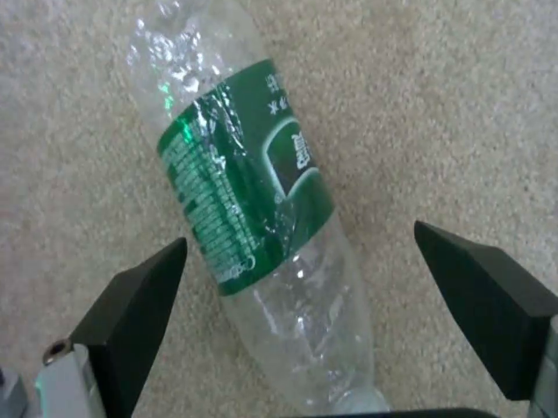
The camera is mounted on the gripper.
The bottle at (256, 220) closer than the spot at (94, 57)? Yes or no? Yes.
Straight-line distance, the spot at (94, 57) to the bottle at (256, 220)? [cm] 12.1 cm.
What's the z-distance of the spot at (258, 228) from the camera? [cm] 11.3 cm.
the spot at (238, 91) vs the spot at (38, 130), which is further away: The spot at (38, 130).
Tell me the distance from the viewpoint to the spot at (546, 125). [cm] 16.2 cm.
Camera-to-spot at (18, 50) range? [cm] 15.4 cm.
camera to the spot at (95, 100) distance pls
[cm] 15.5 cm.
